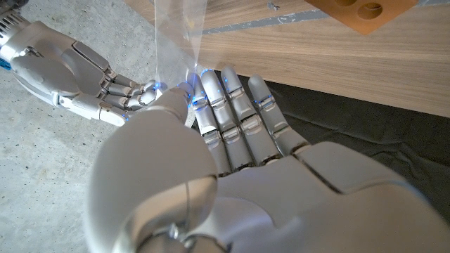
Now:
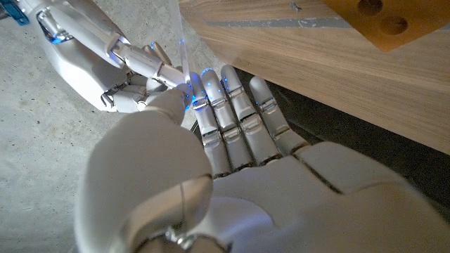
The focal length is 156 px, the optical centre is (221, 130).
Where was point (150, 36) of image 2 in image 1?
[131, 57]
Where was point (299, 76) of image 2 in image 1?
[284, 68]
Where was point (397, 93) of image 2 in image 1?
[379, 68]
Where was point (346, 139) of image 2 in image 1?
[339, 119]
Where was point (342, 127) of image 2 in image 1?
[333, 108]
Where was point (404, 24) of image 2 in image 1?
[379, 8]
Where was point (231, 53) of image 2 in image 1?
[214, 58]
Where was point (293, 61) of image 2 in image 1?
[277, 56]
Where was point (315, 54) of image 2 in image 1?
[297, 46]
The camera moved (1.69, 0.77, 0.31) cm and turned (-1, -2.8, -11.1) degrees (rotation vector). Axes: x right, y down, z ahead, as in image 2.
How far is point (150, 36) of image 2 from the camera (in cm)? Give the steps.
In image 1: (131, 57)
Lens distortion: small, but non-square pixels can throw off triangulation
Depth by eye: about 71.8 cm
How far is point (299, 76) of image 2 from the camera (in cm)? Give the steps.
In image 1: (284, 68)
Lens distortion: small, but non-square pixels can throw off triangulation
Depth by eye: about 42.1 cm
